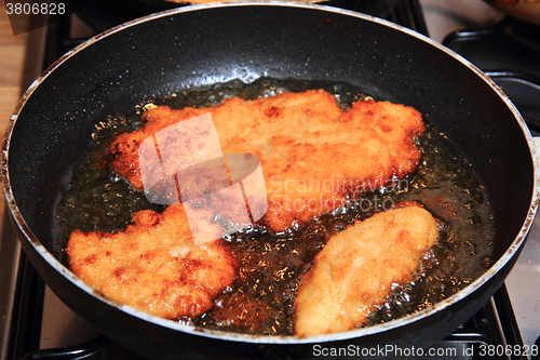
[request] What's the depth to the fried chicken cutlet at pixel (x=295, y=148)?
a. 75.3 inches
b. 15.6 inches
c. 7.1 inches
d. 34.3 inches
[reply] b. 15.6 inches
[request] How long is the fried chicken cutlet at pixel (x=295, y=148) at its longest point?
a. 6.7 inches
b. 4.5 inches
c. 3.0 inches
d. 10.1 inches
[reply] a. 6.7 inches
